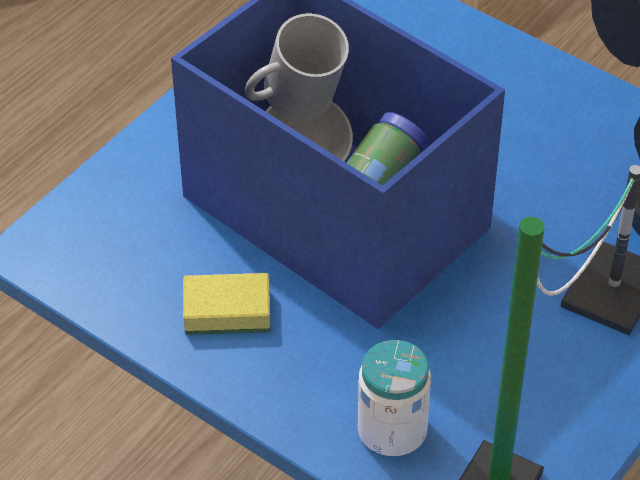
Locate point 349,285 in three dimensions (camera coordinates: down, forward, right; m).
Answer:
(0.050, 1.936, 0.032)

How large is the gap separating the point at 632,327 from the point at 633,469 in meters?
0.957

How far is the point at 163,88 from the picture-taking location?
11.232ft

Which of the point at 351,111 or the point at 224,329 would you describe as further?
the point at 351,111

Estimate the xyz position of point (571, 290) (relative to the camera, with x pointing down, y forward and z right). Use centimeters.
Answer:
(5.6, 196.5, 27.8)

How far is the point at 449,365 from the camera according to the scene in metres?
1.916

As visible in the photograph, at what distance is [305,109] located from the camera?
1.983 meters

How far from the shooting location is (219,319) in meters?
1.925

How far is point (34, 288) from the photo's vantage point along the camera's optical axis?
6.524 feet

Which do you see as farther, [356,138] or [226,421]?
[356,138]

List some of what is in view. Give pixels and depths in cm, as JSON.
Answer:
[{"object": "jar", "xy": [393, 398], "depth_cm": 176.1}]

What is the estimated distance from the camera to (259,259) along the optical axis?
2016 millimetres

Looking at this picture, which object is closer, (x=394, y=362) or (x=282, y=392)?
(x=394, y=362)

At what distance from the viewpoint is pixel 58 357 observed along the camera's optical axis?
9.820 feet

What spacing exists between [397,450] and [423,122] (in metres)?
0.395

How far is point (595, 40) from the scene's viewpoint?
351.0 centimetres

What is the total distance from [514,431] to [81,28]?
2.018 meters

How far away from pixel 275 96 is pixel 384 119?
0.128 meters
